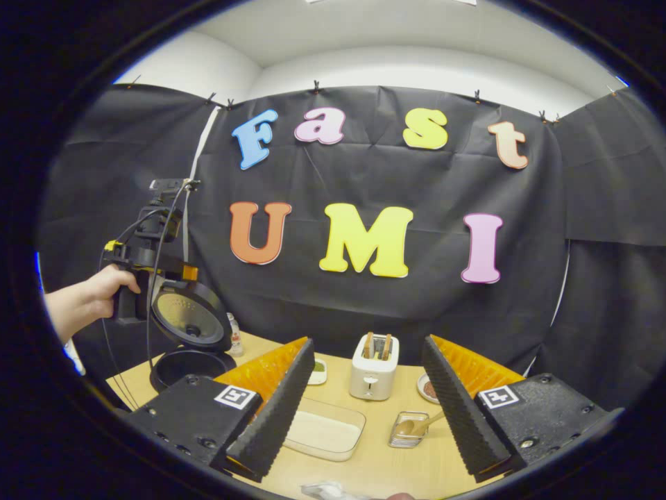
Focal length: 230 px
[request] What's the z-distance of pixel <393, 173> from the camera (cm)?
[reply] ~83.9 cm.
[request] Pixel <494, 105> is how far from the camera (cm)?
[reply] ~66.7 cm.
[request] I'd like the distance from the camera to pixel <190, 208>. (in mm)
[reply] ~949 mm.
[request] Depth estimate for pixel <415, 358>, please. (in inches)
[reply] ~31.4 in.
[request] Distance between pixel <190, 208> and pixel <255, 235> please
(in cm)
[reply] ~41.4 cm.
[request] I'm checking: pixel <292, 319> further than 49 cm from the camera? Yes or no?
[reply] Yes.
